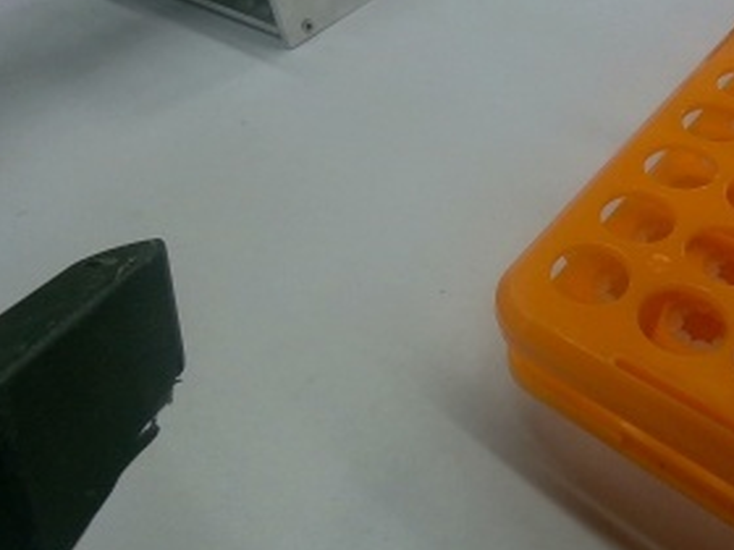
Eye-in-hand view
**Question:** Let me know the depth of the orange rack at (x=703, y=250).
[a] 441 millimeters
[b] 237 millimeters
[c] 128 millimeters
[d] 69 millimeters
**Answer:** [c]

**Question:** How far away from the viewer does the point at (x=260, y=53) sit?
[a] 342 millimeters
[b] 229 millimeters
[c] 512 millimeters
**Answer:** [a]

**Question:** How far back from the lens is the point at (x=98, y=485)?
[a] 71 millimeters
[b] 137 millimeters
**Answer:** [a]

